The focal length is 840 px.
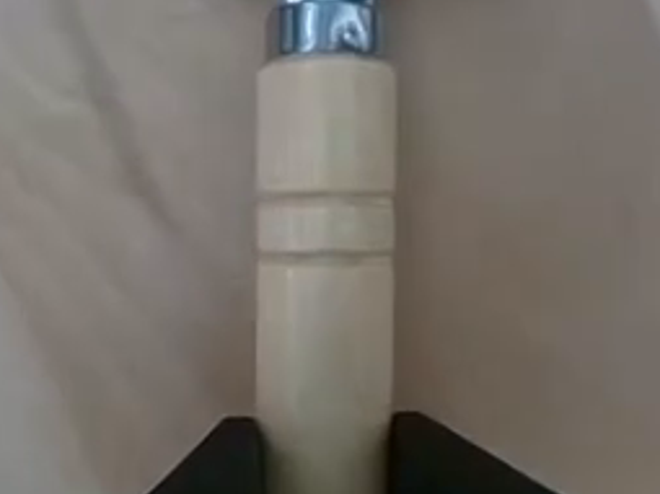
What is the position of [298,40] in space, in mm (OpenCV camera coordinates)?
(-4, -24, 99)

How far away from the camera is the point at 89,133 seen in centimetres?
10.5

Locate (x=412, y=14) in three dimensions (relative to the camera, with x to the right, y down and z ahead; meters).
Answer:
(0.010, -0.028, 0.104)

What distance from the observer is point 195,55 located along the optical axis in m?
0.10

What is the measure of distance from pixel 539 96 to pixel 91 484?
74mm

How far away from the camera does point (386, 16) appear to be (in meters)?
0.10

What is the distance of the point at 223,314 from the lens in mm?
105

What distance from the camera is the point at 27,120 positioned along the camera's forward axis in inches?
4.14

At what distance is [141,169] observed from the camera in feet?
0.34

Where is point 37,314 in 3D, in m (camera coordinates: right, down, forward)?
(-0.038, 0.009, 0.106)

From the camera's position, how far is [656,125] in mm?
103

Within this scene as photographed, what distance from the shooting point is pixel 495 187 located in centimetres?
10.4

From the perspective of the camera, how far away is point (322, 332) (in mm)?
98

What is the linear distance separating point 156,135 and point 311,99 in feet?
0.07

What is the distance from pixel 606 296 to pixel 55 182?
70 mm

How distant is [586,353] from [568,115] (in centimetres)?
2.8

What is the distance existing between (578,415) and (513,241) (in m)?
0.02

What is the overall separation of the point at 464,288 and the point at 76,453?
54 millimetres
